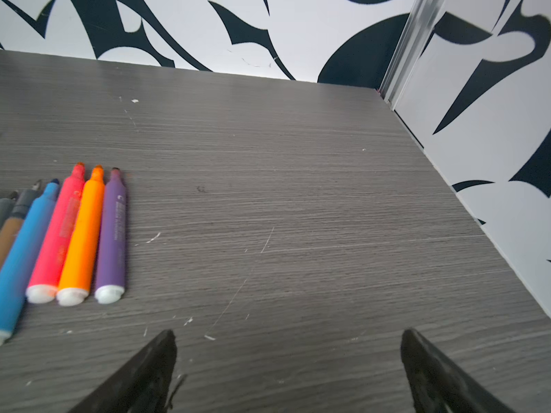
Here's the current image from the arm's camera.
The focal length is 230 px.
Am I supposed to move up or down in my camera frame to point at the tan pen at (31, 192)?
up
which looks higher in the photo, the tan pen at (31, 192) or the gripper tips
the tan pen at (31, 192)
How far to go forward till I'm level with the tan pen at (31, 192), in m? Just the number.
0.112
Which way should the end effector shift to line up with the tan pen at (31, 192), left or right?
left
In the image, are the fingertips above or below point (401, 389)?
above
